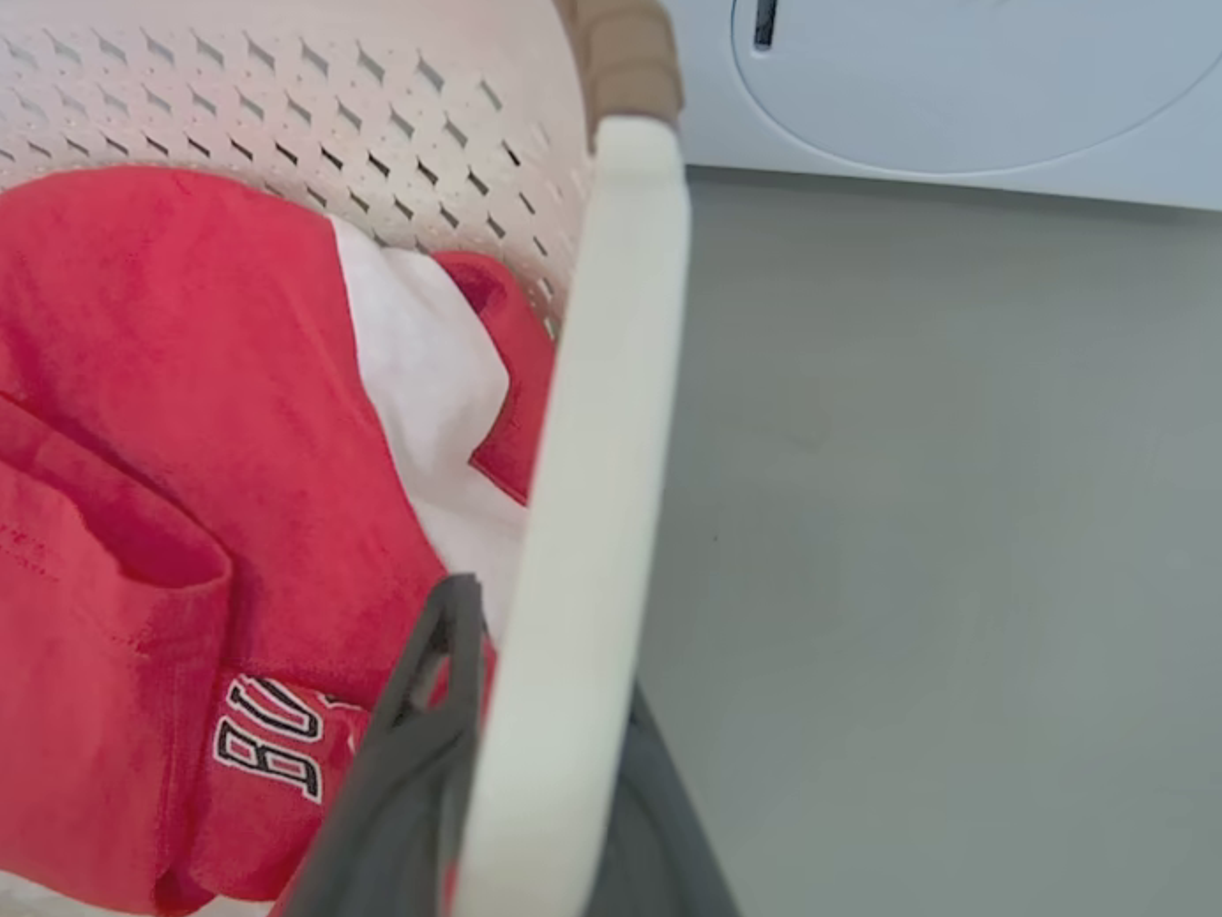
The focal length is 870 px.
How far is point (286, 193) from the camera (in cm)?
19.7
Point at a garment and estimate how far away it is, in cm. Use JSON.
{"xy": [98, 633], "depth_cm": 17.5}
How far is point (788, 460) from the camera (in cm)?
22.8
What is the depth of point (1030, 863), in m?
0.20
